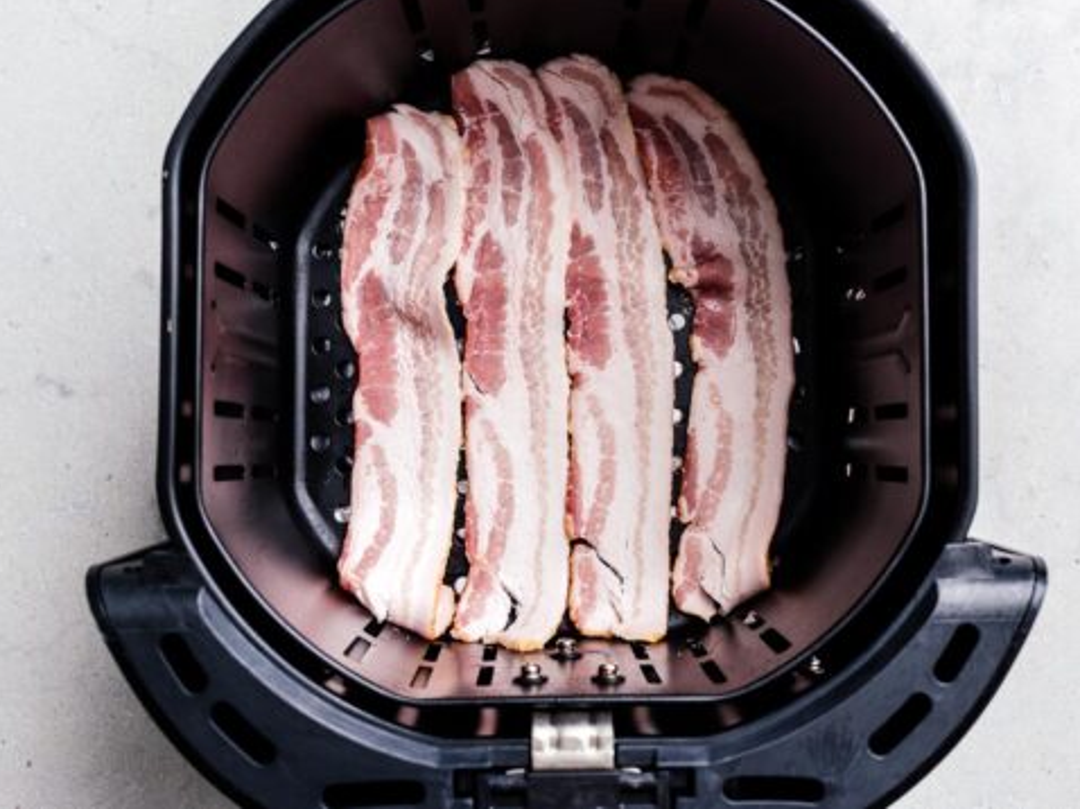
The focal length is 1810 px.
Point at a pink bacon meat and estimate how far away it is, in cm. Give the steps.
Location: (511, 360)
Opposite edges: (507, 62), (520, 649)
Size in pixels = sqrt((520 - 507)^2 + (649 - 62)^2) = 587 px
Physical size ≈ 21.0 cm
Depth = focal length * physical size / size in pixels = 1810 * 21.0 / 587 = 64.8 cm
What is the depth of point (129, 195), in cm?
64.9
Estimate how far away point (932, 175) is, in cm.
56.2
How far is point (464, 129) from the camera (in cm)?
65.0
